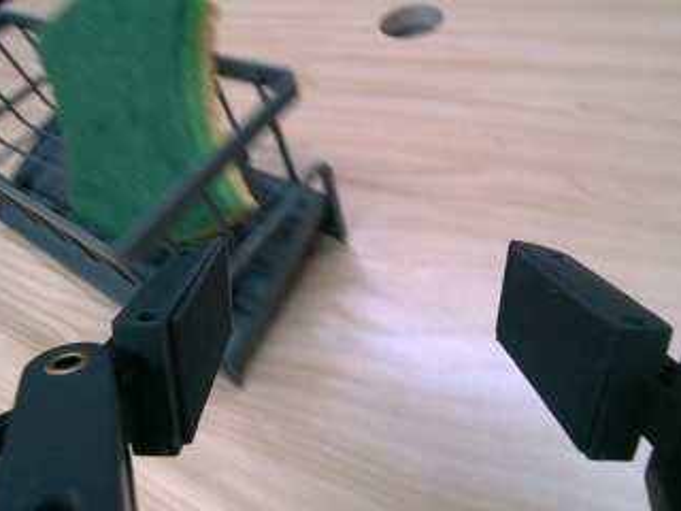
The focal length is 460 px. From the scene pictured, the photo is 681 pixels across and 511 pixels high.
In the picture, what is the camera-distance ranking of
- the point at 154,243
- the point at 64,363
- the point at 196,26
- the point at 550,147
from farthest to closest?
the point at 550,147 > the point at 196,26 > the point at 154,243 > the point at 64,363

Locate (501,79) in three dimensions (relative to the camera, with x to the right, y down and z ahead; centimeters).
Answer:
(10.4, -11.4, 30.2)

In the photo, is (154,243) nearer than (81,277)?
Yes

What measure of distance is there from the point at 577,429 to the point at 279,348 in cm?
15.9

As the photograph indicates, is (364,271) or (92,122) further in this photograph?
(364,271)

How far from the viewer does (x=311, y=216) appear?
217 mm

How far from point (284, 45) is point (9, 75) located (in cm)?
28.7

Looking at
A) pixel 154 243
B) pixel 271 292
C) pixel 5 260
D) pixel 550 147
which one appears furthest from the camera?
pixel 5 260

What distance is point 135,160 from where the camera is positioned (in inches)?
7.03

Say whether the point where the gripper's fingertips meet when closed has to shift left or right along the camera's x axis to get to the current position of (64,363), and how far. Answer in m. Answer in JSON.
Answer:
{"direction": "left", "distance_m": 0.045}

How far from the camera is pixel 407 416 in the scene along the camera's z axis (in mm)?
191

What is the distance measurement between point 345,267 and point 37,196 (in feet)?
0.683

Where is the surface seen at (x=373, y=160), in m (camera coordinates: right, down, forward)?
(0.020, -0.057, 0.281)

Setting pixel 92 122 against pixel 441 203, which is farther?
pixel 441 203

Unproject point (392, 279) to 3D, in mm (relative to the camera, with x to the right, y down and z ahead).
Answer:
(25, 12, 228)

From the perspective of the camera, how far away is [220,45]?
402mm

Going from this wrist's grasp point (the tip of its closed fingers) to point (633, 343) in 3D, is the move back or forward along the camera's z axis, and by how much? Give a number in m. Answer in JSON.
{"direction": "back", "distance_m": 0.045}

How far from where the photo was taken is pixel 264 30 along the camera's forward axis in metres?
0.401

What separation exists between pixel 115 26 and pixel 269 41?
23.9cm

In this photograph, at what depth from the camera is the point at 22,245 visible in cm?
29.7

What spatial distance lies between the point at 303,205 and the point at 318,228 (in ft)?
0.121

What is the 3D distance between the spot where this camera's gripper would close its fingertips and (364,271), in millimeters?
122

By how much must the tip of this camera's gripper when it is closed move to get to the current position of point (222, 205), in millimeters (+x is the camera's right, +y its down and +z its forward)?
(-51, -26, 63)

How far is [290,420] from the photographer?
7.77 inches

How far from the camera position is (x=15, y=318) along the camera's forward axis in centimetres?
26.0

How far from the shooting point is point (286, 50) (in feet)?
1.231

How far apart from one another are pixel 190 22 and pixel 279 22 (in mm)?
265
